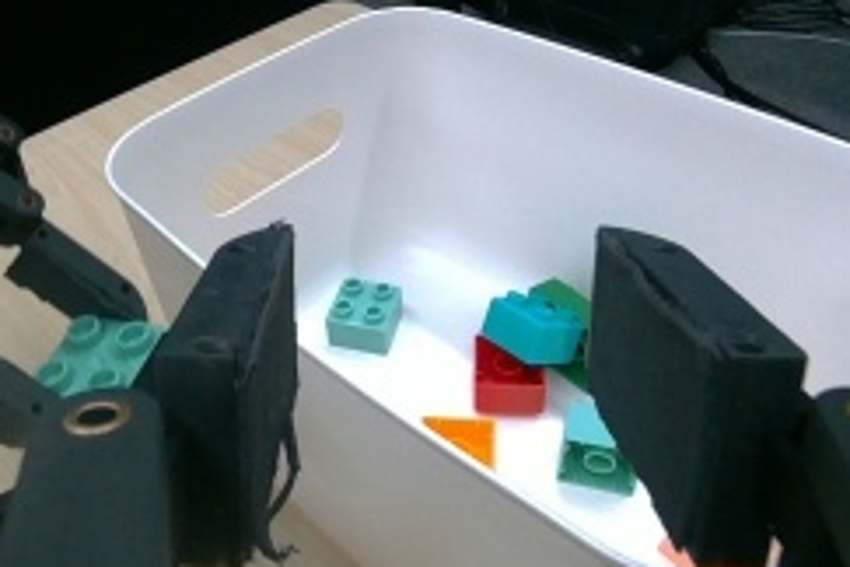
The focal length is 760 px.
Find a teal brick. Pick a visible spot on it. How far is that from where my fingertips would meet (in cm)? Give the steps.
Where the fingertips would meet: at (439, 277), depth ≈ 11.2 cm
Teal brick: at (362, 316), depth ≈ 38.0 cm
Ahead = object depth - fingertip depth = 38.0 - 11.2 = 26.8 cm
Right of the fingertips ≈ -1.8 cm
Down from the fingertips ≈ 3.5 cm
Total distance = √(ahead² + right² + down²) = √(26.8² + (-1.8)² + 3.5²) = 27.1 cm
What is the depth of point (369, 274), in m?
0.42
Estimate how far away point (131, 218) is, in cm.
26.4
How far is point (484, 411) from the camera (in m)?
0.35
